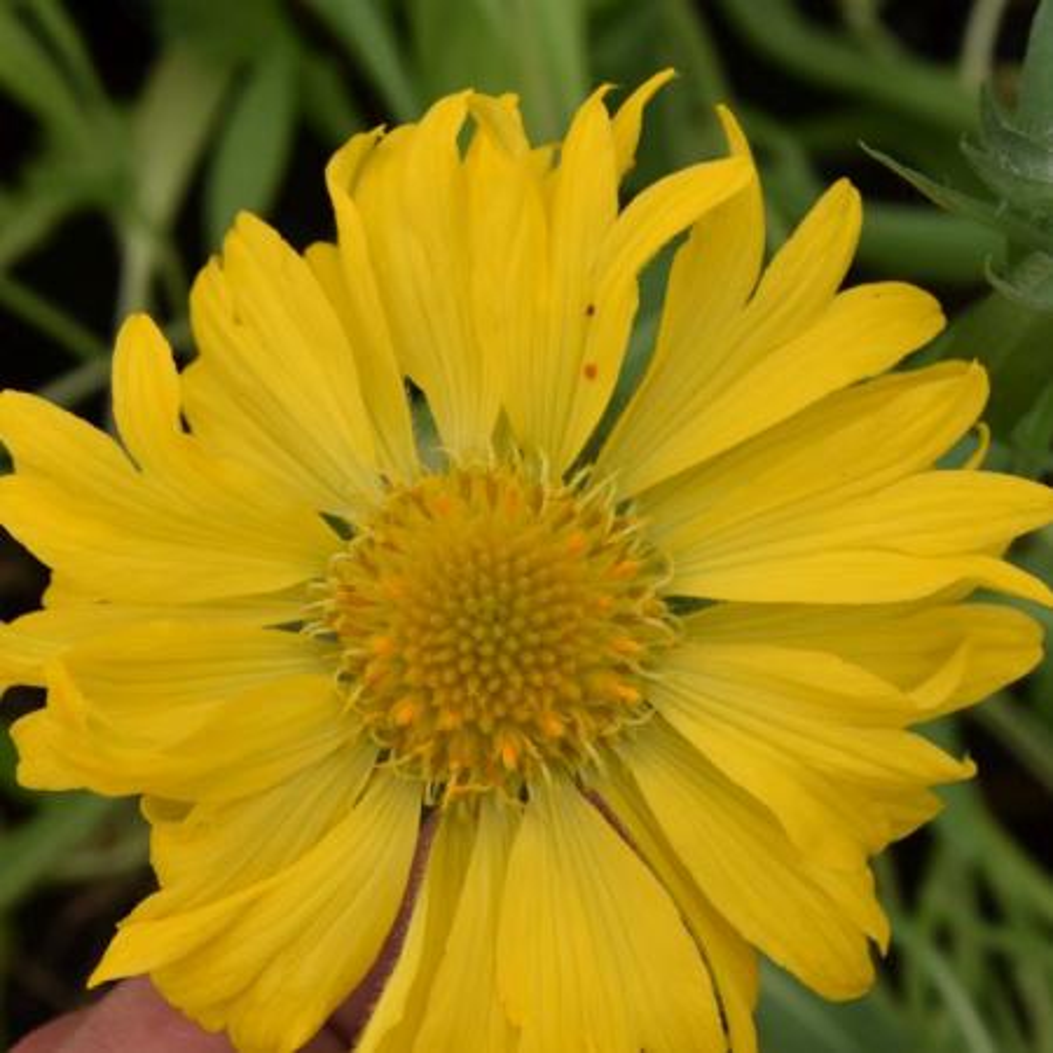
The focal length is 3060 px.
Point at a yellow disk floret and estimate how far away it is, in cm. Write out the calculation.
Position in the image: (494, 625)
Opposite edges: (342, 658), (656, 588)
Apparent size = √((656 - 342)² + (658 - 588)²) = 322 px
True size ≈ 2.5 cm
Depth = focal length × true size / apparent size = 3060 × 2.5 / 322 = 23.8 cm
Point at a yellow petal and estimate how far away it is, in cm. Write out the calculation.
Position in the image: (693, 314)
Opposite edges: (623, 483), (745, 141)
Apparent size = √((745 - 623)² + (483 - 141)²) = 363 px
True size ≈ 2.6 cm
Depth = focal length × true size / apparent size = 3060 × 2.6 / 363 = 21.9 cm
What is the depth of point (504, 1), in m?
0.283
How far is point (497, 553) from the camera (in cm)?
23.4
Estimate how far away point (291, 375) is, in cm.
22.9
